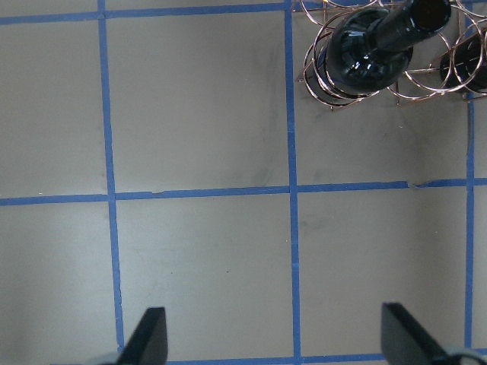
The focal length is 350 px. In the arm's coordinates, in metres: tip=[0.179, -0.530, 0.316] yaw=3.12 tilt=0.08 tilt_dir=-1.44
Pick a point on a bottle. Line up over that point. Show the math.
Bottle: pixel (367, 53)
Going straight down, the gripper lands at: (258, 223)
Error right in the image ≈ 0.087 m
Error up in the image ≈ 0.159 m
Image right, in the arm's axes = (cos(yaw), sin(yaw)) = (cos(3.12), sin(3.12)) = (-1.000, 0.022)
Image up, in the arm's axes = (-sin(yaw), cos(yaw)) = (-0.022, -1.000)
Move = error right * image right + error up * image up = 0.087 * (-1.000, 0.022) + 0.159 * (-0.022, -1.000) = (-0.090, -0.157) m
Goal = tip + move = (0.179, -0.530) + (-0.090, -0.157) = (0.089, -0.687) m
Length of the move = sqrt((-0.090)^2 + (-0.157)^2) = 0.181 m
Lined up before moving (within 0.02 m)? 0.181 >= 0.02, so no
